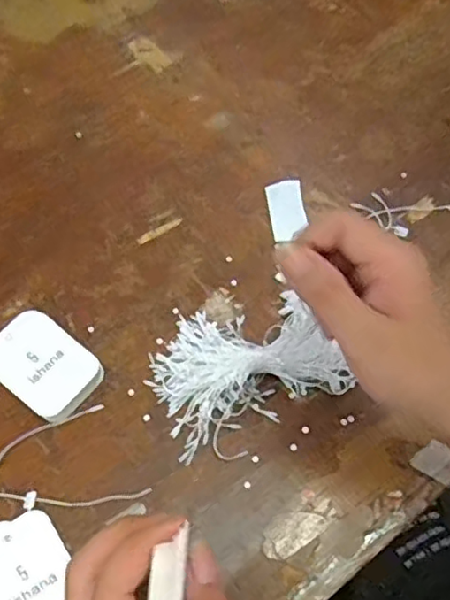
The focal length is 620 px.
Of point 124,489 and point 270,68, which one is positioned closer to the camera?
point 124,489

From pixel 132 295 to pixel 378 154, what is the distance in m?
0.24

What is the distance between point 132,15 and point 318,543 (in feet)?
1.62

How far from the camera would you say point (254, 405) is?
40.9cm

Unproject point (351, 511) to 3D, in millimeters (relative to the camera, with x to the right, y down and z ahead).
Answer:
(79, 132, 381)

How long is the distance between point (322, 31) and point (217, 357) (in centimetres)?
35.5

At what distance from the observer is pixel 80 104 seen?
538 millimetres

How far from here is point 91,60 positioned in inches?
22.14

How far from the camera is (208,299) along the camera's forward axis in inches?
17.72

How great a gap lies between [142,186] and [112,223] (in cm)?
4.2

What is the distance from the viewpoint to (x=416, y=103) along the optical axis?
55.2 cm

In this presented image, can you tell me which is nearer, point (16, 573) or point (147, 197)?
point (16, 573)

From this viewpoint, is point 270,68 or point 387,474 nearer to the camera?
point 387,474

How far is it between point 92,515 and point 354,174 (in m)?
0.33

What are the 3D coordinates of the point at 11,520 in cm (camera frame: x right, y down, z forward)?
(-12.8, 13.2, 37.3)

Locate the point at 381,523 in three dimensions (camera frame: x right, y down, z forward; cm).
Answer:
(9.7, 13.8, 37.6)

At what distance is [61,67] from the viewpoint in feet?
1.83

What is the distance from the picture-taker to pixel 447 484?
0.39 metres

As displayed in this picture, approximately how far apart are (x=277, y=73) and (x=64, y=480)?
393 millimetres

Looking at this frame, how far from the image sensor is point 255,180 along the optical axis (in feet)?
1.65

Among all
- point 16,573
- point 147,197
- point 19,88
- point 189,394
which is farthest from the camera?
point 19,88

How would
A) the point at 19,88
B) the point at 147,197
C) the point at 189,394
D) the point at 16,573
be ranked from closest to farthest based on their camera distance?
the point at 16,573 < the point at 189,394 < the point at 147,197 < the point at 19,88

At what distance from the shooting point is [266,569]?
36.5cm
